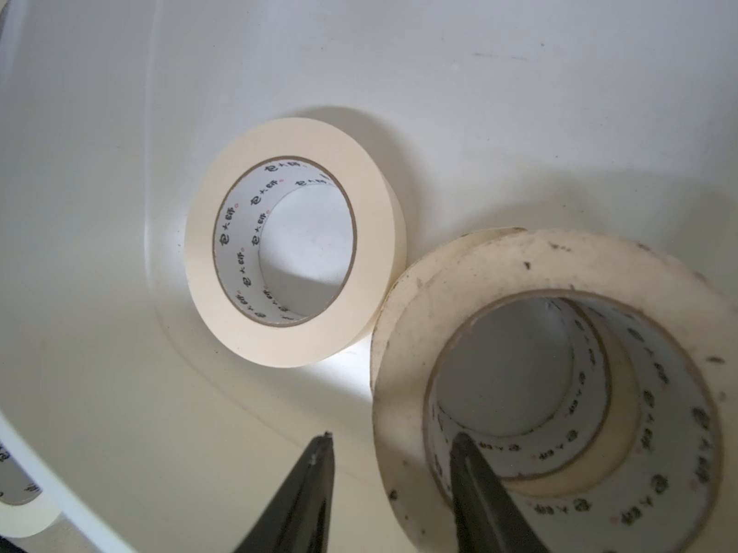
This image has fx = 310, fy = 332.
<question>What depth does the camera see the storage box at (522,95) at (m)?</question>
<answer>0.162 m</answer>
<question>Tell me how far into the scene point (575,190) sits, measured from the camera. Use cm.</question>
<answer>15.4 cm</answer>
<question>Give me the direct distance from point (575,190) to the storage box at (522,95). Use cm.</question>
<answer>5.5 cm</answer>
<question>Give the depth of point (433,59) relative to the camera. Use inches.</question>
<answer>6.9 in</answer>
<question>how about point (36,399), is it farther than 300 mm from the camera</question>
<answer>No</answer>
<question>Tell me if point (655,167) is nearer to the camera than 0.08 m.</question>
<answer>No</answer>
